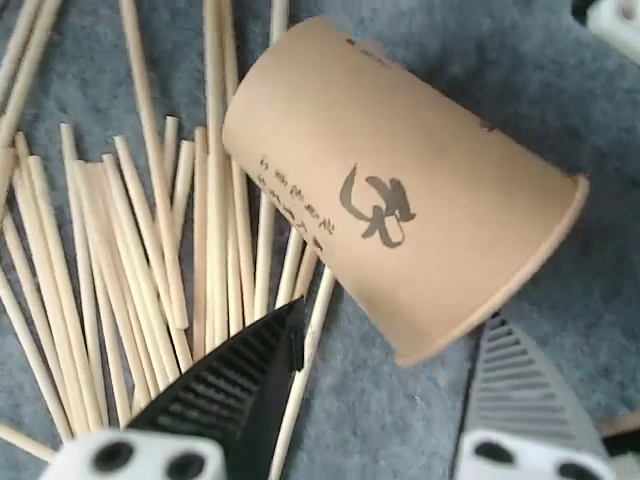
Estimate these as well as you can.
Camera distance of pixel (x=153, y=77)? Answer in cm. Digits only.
18.0

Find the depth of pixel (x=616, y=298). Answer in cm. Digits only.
16.9

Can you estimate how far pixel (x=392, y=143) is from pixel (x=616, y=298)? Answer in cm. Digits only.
11.7

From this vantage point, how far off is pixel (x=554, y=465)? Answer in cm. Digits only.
7.2

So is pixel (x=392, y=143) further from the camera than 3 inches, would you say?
Yep.

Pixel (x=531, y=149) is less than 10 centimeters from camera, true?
Nope.

